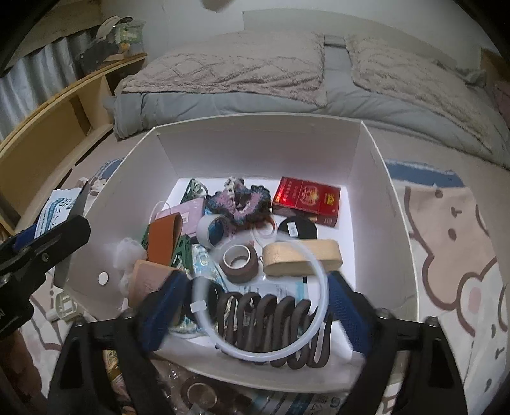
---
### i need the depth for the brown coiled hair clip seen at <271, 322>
13.9 centimetres

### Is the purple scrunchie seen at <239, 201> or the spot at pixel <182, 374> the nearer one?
The spot at pixel <182, 374>

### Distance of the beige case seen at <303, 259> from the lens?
18.7 centimetres

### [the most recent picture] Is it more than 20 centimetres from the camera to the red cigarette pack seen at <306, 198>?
Yes

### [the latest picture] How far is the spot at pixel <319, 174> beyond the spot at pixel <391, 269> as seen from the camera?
15.5 centimetres

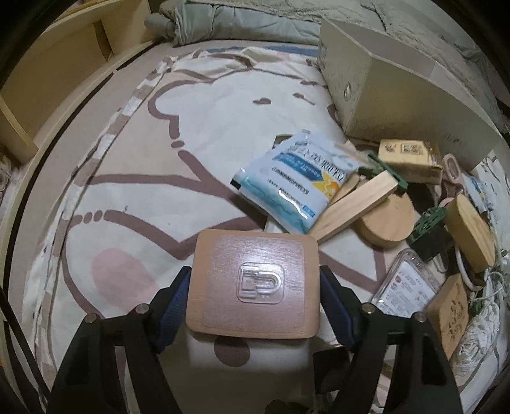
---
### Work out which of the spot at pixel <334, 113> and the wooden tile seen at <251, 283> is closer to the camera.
The wooden tile seen at <251, 283>

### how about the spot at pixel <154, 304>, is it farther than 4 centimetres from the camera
Yes

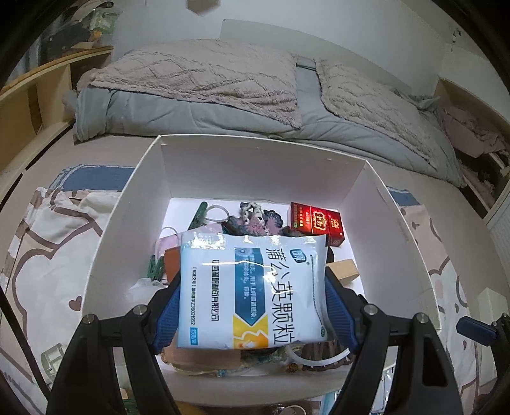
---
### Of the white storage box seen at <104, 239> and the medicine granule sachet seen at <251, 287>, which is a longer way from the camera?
The white storage box

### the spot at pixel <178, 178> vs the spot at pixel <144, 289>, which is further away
The spot at pixel <178, 178>

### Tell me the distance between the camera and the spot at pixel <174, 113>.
45.5 centimetres

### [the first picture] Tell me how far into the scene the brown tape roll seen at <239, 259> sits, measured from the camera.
20.6 centimetres

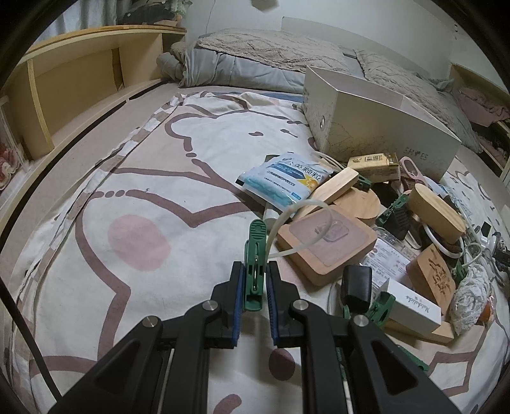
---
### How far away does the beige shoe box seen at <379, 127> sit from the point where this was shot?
22.5 centimetres

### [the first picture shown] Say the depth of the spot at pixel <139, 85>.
46.4 centimetres

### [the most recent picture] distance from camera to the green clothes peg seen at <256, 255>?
10.8 centimetres

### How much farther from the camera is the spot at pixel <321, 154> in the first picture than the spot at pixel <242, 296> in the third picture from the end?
15.3 centimetres

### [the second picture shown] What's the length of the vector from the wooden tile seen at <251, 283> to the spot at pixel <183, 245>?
6.4 centimetres

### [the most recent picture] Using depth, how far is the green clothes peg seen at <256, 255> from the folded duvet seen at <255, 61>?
79.0 centimetres

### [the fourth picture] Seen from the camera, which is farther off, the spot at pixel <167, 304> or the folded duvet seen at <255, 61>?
The folded duvet seen at <255, 61>

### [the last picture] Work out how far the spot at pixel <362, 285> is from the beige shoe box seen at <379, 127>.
23.8 centimetres

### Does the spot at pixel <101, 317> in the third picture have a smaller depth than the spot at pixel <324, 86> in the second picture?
Yes

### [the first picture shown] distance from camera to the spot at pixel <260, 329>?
13.7 centimetres

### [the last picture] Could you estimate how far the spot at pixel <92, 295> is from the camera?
10.4 centimetres

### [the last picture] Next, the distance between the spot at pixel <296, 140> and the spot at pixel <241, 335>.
30.5 centimetres

